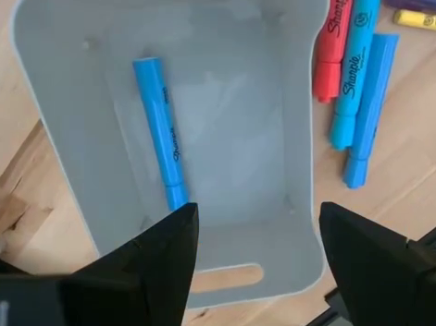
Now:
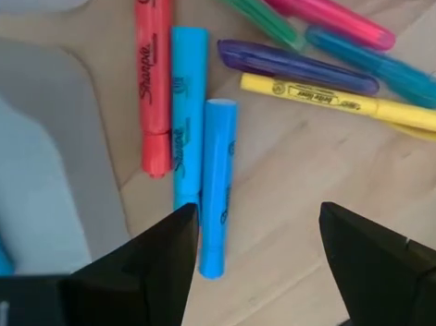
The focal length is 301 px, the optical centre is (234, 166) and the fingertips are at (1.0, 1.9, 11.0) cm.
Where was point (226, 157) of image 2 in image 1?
[385, 79]
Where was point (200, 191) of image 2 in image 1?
[357, 112]
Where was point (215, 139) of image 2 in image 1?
[379, 65]
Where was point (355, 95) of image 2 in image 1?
out of view
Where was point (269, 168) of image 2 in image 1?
[405, 90]
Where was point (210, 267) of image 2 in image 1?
[357, 177]
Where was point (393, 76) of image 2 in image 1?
out of view
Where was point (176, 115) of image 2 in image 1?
[354, 46]
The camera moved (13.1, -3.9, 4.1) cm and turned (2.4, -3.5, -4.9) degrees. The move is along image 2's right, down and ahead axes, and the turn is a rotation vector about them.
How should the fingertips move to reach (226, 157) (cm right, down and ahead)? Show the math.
Same point in image 1: (385, 79)
Lens distortion: small
With the camera's turn undone = (385, 79) rotated by (-2.4, 3.5, 4.9) degrees = (414, 104)
Parallax in x = 414 - 226 = 188 px
Pixels from centre = 414 - 234 = 180 px
Depth = (focal length × move right - pixels from centre × move ahead) / parallax = (301 × 13.1 - 180 × 4.1) / 188 = (3943.1 - 738) / 188 = 3205.1 / 188 = 17.0 cm
Right of the camera = (x - centre x) × depth / focal length = (226 - 234) × 17.0 / 301 = -0.5 cm
Down from the camera = (y - centre y) × depth / focal length = (157 - 166) × 17.0 / 301 = -0.5 cm
From the fingertips = (right, down, depth) - fingertips = (-0.5, -0.5, 17.0) - (1.0, 1.9, 11.0) = (-1.5, -2.4, 6.0) cm
Between the fingers? no
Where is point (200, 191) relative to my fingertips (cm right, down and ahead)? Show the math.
Same point in image 1: (357, 112)
Lens distortion: small
With the camera's turn undone = (357, 112) rotated by (-2.4, 3.5, 4.9) degrees = (382, 135)
Parallax in x = 382 - 200 = 182 px
Pixels from centre = 382 - 234 = 148 px
Depth = (focal length × move right - pixels from centre × move ahead) / parallax = (301 × 13.1 - 148 × 4.1) / 182 = (3943.1 - 606.8) / 182 = 3336.3 / 182 = 18.3 cm
Right of the camera = (x - centre x) × depth / focal length = (200 - 234) × 18.3 / 301 = -2.1 cm
Down from the camera = (y - centre y) × depth / focal length = (191 - 166) × 18.3 / 301 = 1.5 cm
From the fingertips = (right, down, depth) - fingertips = (-2.1, 1.5, 18.3) - (1.0, 1.9, 11.0) = (-3.1, -0.4, 7.3) cm
Between the fingers? no
